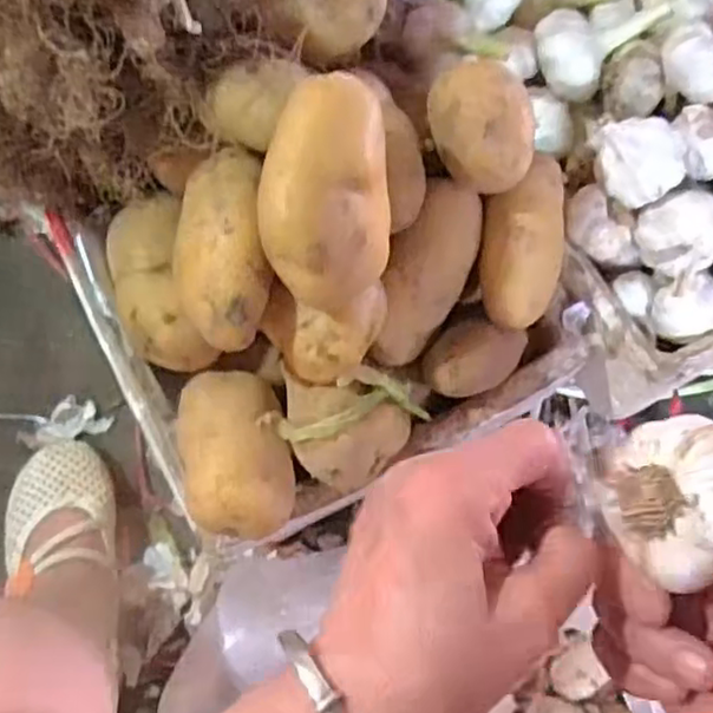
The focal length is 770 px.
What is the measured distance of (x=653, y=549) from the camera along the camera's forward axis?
267mm

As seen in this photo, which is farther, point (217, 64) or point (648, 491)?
point (217, 64)

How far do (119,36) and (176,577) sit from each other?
47.9cm

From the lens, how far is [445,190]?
0.506 meters

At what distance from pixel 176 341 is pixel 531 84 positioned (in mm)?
341

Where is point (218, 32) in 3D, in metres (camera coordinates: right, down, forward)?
(-0.083, -0.196, 0.466)

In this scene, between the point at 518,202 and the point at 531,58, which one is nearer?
the point at 518,202

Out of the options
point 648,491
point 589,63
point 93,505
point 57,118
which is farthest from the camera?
point 93,505

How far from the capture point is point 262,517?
18.38 inches

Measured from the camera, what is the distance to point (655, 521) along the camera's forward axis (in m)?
0.262

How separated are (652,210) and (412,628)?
39.9 centimetres

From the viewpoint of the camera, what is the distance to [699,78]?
0.532m

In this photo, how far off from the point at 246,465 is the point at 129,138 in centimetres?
22.8

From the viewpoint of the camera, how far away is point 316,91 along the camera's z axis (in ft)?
1.331

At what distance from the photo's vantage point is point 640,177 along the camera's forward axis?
0.517 m

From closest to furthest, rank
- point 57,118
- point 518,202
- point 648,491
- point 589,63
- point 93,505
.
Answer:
point 648,491, point 57,118, point 518,202, point 589,63, point 93,505

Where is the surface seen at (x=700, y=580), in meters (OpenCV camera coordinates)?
(0.115, 0.075, 0.261)

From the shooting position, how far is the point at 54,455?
0.740 meters

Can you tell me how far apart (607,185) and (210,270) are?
283mm

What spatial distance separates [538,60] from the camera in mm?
582

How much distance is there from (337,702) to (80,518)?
1.729 ft

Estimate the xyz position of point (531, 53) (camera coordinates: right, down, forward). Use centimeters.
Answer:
(13.5, -23.3, 59.1)

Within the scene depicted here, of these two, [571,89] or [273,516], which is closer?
[273,516]
